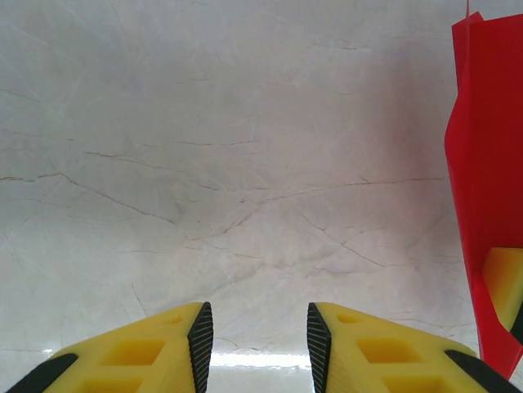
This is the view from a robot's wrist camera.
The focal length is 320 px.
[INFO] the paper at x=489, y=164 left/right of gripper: right
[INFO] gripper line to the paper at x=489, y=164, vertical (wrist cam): up 1.9 centimetres
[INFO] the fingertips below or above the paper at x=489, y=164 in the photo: below
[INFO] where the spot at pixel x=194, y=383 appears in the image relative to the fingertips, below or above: below
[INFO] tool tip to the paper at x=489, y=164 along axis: 7.7 centimetres
